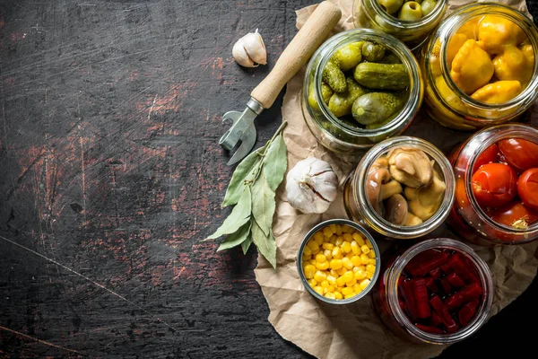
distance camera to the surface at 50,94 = 692 millimetres.
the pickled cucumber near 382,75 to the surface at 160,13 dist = 232 millimetres.
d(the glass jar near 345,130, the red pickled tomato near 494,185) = 127 millimetres.
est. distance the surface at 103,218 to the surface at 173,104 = 128 millimetres.
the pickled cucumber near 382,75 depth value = 582 millimetres.
